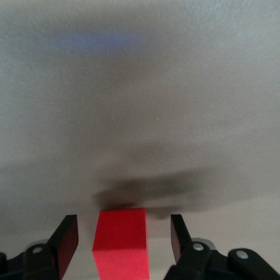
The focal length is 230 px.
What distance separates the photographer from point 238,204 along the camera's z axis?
0.16 meters

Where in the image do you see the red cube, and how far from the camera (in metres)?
(121, 242), 0.146 metres

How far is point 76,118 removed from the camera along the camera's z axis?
133 millimetres

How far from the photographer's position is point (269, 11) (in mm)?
107

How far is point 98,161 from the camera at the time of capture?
5.80 inches

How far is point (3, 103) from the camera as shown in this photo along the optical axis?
12.9 centimetres

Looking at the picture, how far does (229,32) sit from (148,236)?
6.01 inches

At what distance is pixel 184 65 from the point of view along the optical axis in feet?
0.39

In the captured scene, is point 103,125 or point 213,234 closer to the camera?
point 103,125

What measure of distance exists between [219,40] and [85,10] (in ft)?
0.22

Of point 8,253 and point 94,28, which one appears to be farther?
point 8,253

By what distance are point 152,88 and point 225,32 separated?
45 mm

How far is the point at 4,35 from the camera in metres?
0.11

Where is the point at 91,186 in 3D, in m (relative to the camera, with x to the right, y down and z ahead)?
(-0.034, 0.033, 0.157)

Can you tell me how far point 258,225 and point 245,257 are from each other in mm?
88

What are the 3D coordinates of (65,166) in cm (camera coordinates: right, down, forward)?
(-4.9, 1.7, 14.9)

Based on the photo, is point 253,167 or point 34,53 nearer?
point 34,53

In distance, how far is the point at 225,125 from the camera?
13.5 cm
